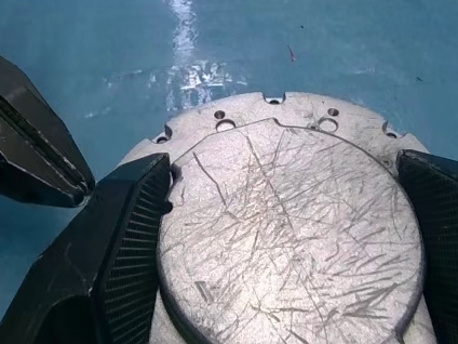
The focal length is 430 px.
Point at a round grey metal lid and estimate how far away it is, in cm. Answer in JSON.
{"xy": [291, 246], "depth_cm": 8.6}
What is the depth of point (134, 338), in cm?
7.3
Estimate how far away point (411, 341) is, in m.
0.07
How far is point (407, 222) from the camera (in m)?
0.09
